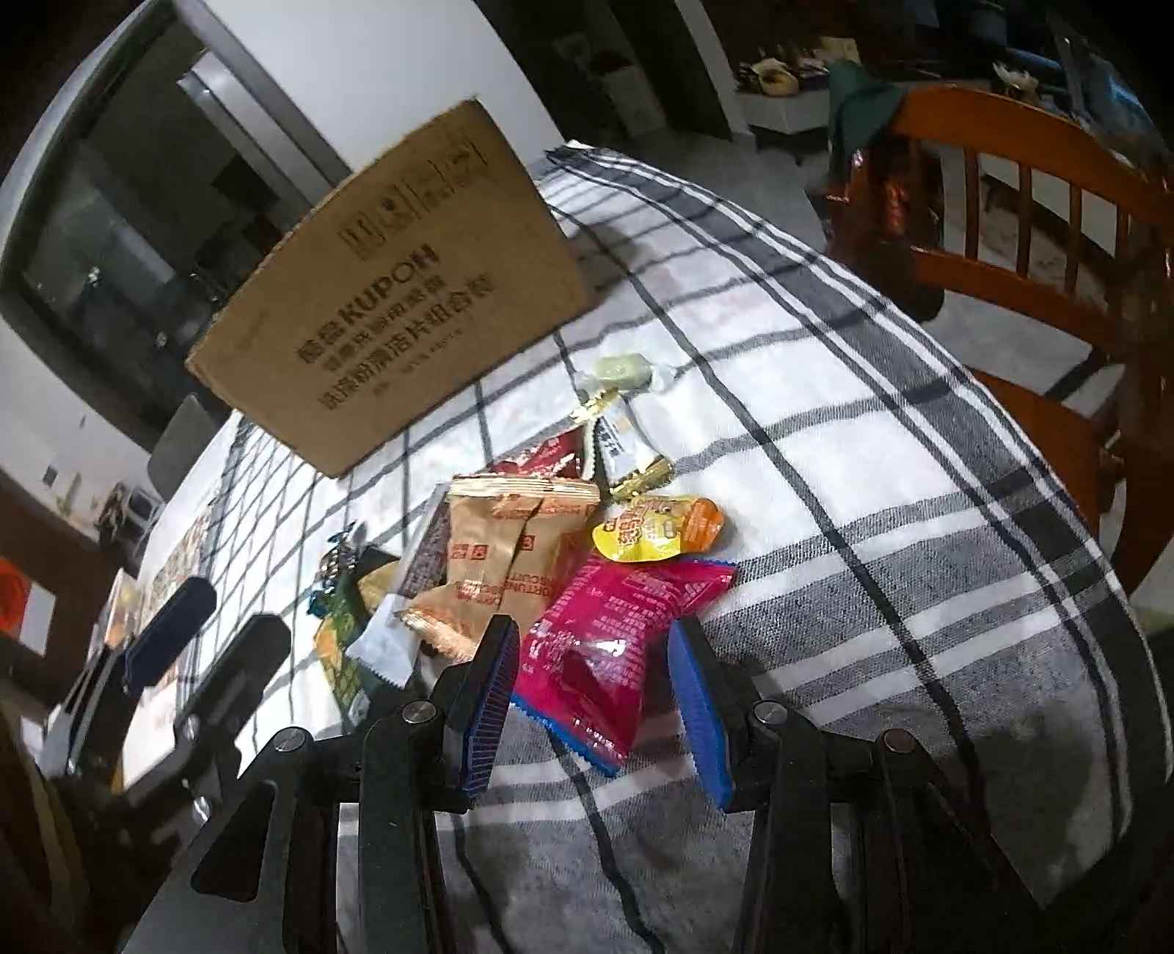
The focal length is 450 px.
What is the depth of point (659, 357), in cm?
21.8
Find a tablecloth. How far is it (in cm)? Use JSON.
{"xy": [881, 454], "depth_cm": 14.6}
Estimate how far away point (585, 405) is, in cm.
21.7
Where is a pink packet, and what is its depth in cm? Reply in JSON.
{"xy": [610, 646], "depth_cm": 13.2}
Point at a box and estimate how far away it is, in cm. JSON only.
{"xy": [412, 307], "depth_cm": 22.3}
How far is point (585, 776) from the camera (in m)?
0.138
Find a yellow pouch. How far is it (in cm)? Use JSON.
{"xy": [654, 531], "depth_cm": 15.4}
